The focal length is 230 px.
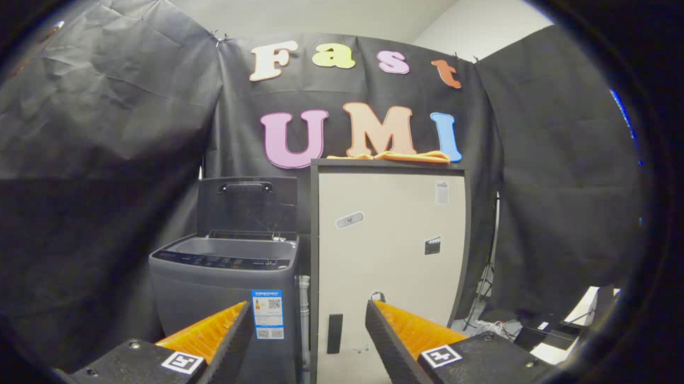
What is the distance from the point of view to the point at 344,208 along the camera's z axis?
1.452ft

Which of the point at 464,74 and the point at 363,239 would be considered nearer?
the point at 363,239

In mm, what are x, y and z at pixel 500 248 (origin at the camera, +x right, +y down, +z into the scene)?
(941, 342, 1077)

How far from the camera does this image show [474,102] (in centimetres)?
111.5

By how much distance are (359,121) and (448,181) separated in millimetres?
599

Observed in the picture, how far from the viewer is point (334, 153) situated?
0.97 meters

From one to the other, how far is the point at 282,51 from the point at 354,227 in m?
1.11

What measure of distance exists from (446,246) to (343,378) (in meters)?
0.49

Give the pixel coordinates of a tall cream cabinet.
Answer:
[389, 272]

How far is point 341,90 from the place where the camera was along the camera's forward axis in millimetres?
988

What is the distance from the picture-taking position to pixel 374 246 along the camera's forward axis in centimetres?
44.7

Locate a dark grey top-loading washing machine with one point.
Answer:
(228,286)

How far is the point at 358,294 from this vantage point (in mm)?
438

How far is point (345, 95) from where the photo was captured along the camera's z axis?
98.6 cm

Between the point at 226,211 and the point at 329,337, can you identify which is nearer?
the point at 329,337

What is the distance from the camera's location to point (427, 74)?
108.0cm

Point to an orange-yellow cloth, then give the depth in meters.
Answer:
(391, 155), 0.451 meters

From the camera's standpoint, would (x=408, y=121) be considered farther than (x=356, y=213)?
Yes

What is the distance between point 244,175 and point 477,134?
1222 mm

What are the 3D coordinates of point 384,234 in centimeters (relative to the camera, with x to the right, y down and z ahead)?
(8.8, 9.7, 45.1)
